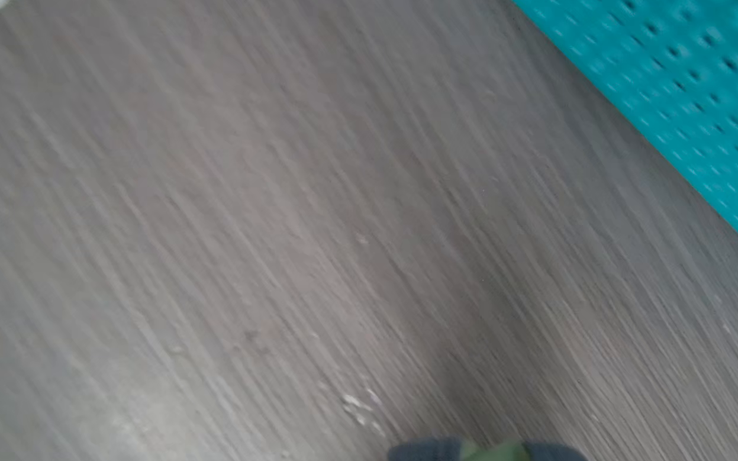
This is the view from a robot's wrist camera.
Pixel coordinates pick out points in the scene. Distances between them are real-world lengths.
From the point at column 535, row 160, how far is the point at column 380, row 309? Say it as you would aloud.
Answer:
Ten centimetres.
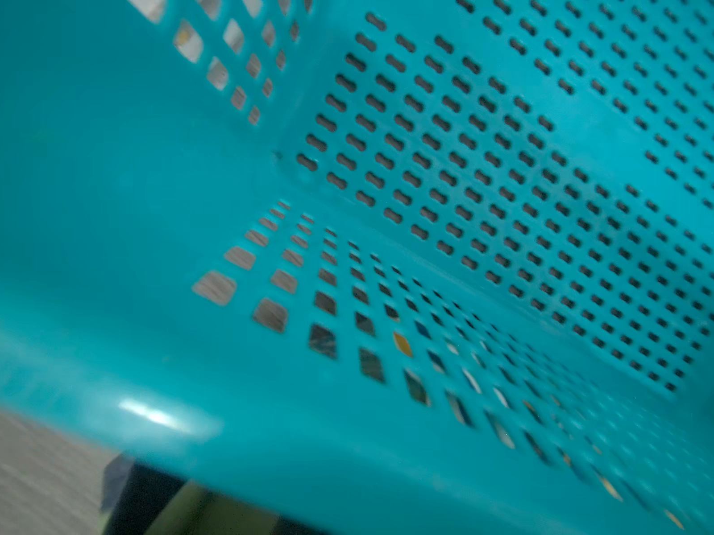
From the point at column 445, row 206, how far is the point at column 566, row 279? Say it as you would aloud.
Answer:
Eight centimetres.
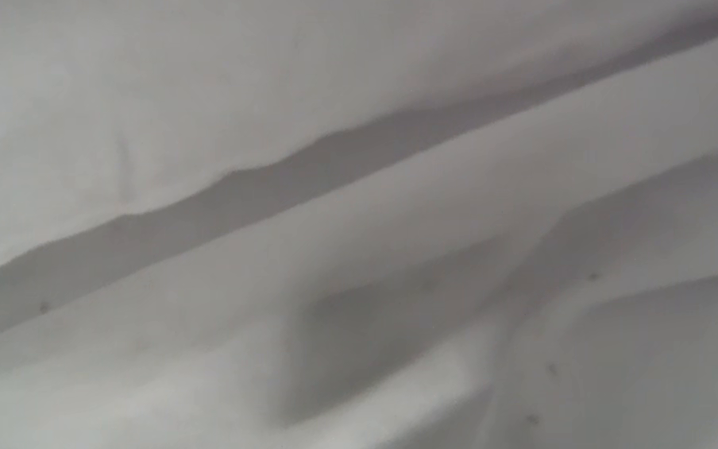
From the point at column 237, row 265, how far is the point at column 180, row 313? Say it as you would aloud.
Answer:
Two centimetres.
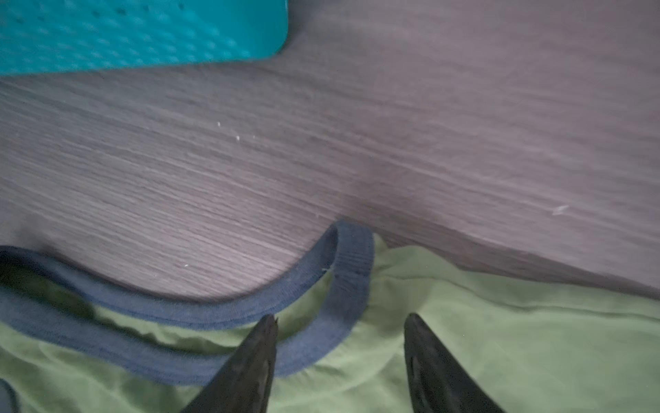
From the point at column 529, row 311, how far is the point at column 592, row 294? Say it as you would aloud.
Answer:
Three centimetres.
